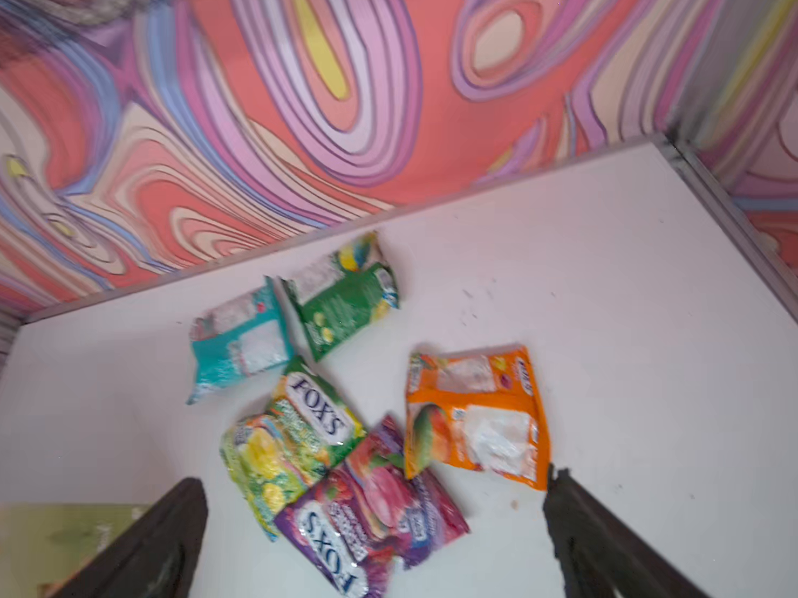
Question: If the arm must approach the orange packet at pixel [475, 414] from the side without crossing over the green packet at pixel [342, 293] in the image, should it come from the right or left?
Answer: right

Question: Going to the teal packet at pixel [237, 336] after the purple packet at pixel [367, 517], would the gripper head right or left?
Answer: left

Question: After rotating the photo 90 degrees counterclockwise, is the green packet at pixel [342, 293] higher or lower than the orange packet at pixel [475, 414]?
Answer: lower

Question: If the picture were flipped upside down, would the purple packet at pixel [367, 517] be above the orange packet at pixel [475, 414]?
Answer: yes

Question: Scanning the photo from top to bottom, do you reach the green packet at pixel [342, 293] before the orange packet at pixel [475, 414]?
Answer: yes

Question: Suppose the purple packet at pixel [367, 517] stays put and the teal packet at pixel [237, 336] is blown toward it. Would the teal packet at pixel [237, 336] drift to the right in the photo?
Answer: yes

